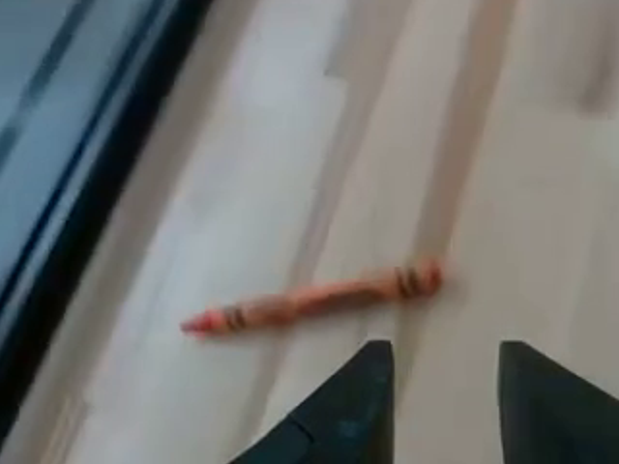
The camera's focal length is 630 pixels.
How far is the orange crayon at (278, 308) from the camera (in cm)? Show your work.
Real span ≈ 9.3 cm
Edges: (182, 328), (442, 275)
Apparent span = √((442 - 182)² + (328 - 275)²) = 265 px
Depth = focal length × real span / apparent span = 630 × 9.3 / 265 = 22.1 cm
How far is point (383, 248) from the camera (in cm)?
21.6
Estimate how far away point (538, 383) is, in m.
0.09
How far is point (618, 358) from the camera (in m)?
0.18
